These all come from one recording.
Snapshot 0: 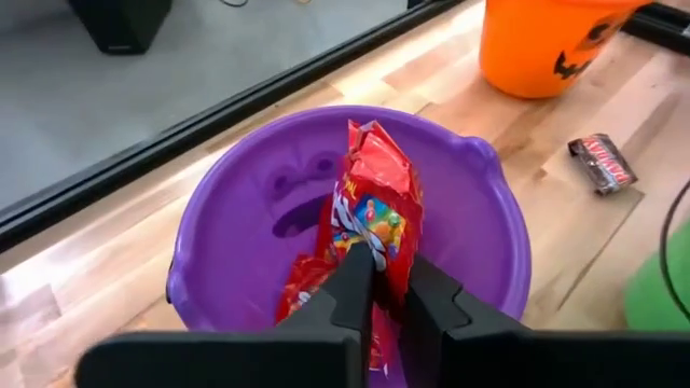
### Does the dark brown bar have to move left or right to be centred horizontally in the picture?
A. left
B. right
A. left

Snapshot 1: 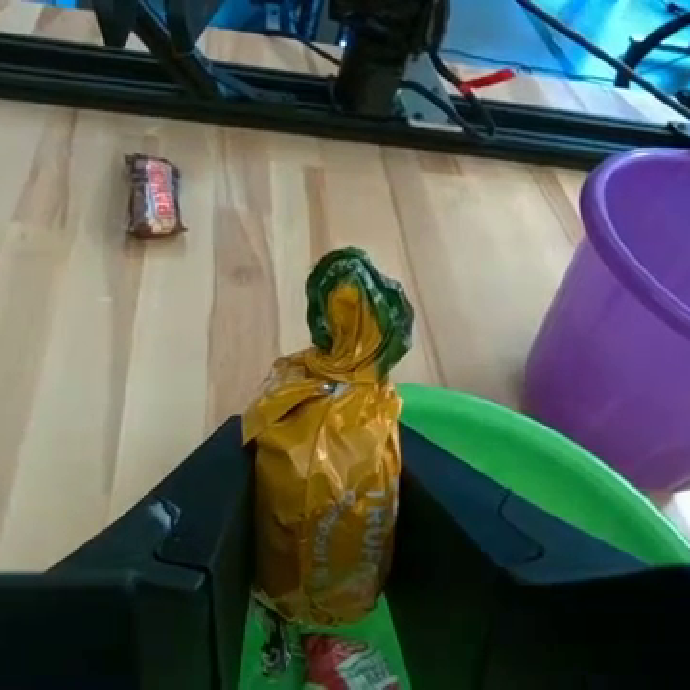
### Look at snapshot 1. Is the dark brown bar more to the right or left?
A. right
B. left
B. left

